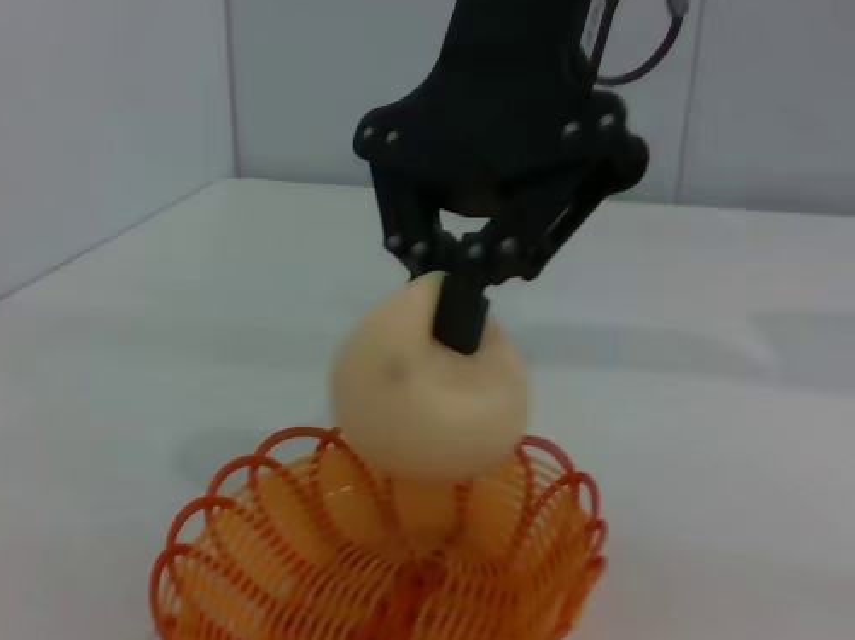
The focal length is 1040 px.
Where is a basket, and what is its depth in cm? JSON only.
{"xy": [352, 616], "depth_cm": 34.7}
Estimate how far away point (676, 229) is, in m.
0.798
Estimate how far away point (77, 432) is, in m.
0.506
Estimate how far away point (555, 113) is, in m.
0.322
